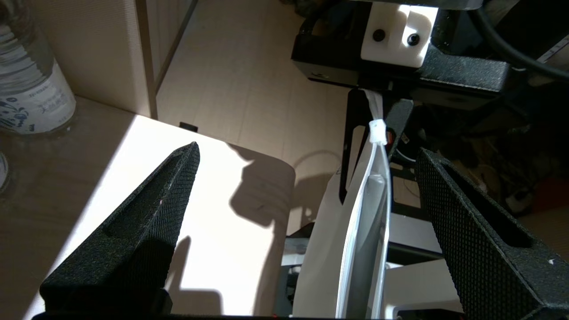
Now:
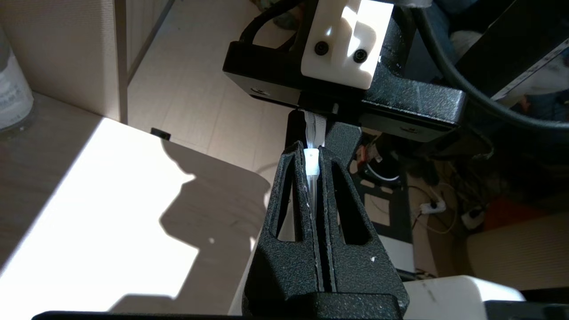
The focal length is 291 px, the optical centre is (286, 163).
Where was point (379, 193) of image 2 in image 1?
[408, 175]
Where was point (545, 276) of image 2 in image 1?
out of view
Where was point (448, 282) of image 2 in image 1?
hidden
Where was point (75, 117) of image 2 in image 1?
[111, 115]
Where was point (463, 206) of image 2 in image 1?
[508, 188]
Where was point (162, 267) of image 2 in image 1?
[195, 249]
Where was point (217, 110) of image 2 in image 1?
[244, 103]
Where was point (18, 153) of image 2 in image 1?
[67, 150]
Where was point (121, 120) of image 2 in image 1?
[151, 116]
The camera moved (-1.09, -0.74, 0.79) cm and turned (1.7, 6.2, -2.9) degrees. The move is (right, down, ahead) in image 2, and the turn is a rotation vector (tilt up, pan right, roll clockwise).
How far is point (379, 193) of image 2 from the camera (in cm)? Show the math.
Same point in image 1: (408, 175)
Lens distortion: small
Without the rotation = (408, 175) rotated by (-1.7, -6.2, 2.9) degrees = (372, 188)
Parallax in x = 372 - 379 = -7 px, too small to triangulate
Depth ≈ 56.2 cm
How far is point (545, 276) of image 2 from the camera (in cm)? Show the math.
Same point in image 1: out of view, so can't triangulate
Depth ≈ 126.3 cm
